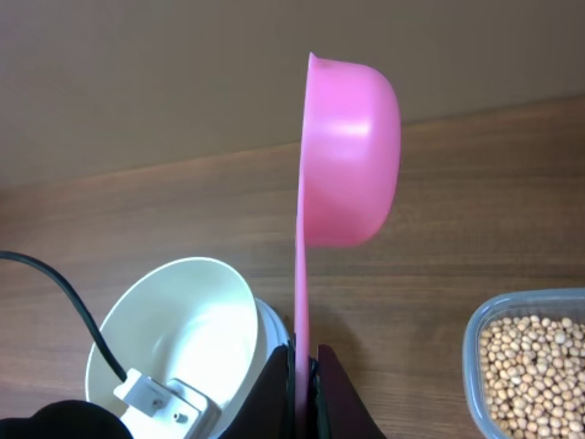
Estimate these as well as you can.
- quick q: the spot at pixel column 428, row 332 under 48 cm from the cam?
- yes
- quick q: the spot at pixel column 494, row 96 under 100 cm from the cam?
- yes
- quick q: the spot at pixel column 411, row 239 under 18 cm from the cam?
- no
